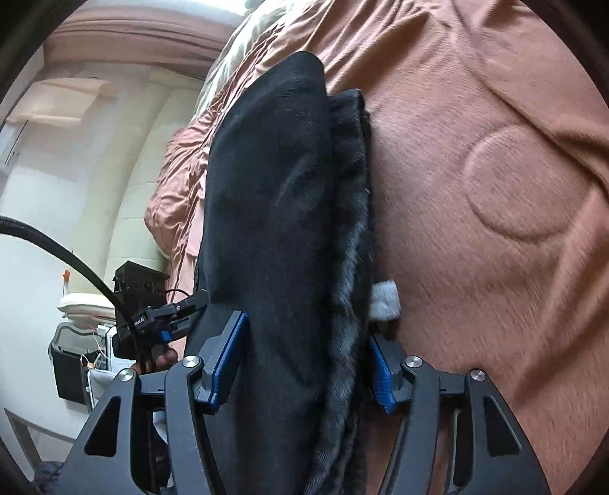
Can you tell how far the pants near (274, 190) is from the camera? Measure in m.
Estimated at 0.119 m.
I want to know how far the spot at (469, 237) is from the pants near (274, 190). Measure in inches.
3.9 in or so.
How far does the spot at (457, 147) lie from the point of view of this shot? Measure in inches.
The camera is 3.9 in from the spot at (457, 147).
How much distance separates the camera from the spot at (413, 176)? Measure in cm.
It's 12.1 cm away.
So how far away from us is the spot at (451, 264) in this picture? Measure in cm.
About 9.3 cm from the camera.
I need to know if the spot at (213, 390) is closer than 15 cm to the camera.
yes
